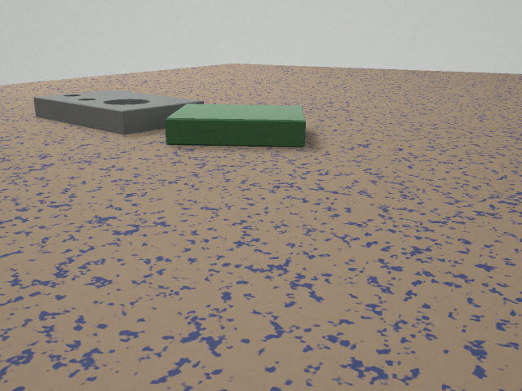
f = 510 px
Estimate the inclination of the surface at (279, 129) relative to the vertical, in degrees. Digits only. 0
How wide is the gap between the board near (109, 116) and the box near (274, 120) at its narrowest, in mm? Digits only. 5
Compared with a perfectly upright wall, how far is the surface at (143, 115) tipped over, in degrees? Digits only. 0
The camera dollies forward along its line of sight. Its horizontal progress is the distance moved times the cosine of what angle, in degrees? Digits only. 17
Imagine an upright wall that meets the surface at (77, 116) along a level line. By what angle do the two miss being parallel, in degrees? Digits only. 0
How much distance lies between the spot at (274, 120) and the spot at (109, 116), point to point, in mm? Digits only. 96
